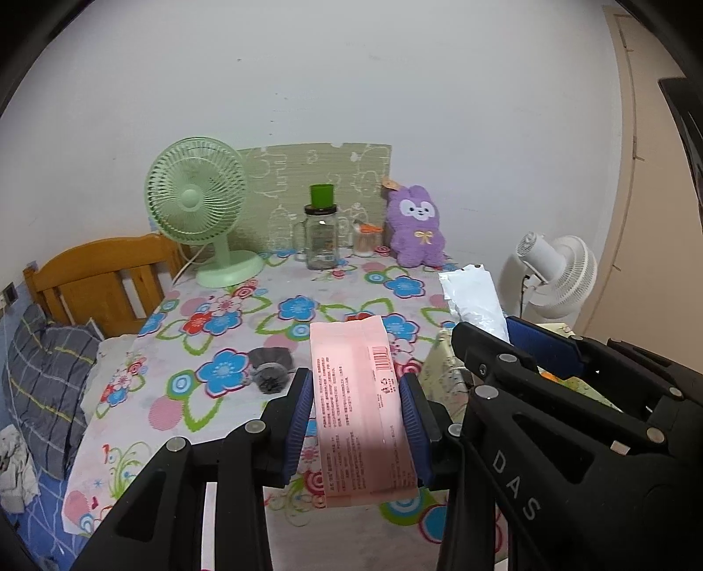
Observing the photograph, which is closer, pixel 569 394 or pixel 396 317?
pixel 569 394

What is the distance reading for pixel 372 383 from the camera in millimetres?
117

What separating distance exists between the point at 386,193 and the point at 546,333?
631mm

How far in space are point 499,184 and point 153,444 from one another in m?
0.981

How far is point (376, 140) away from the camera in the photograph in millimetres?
586

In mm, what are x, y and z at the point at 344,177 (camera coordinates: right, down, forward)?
(-26, -328, 630)

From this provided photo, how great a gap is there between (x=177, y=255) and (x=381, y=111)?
25.70 inches

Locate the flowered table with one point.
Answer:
(132, 422)

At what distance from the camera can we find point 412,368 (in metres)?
0.354

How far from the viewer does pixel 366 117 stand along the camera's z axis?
21.54 inches

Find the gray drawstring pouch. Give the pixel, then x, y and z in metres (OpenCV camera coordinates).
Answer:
(269, 369), at (-0.100, 0.073, 0.301)

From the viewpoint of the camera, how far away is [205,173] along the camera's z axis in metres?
0.375

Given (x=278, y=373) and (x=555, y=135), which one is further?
(x=555, y=135)

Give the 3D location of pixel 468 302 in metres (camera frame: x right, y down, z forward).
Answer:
(0.059, -0.002, 0.133)

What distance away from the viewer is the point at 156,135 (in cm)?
45.5

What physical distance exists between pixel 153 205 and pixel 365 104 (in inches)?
20.87

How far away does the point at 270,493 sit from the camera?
0.207 m

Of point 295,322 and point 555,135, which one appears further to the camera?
point 555,135

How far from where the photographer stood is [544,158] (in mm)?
631

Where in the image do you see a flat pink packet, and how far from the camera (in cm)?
[360,409], 11.0 cm
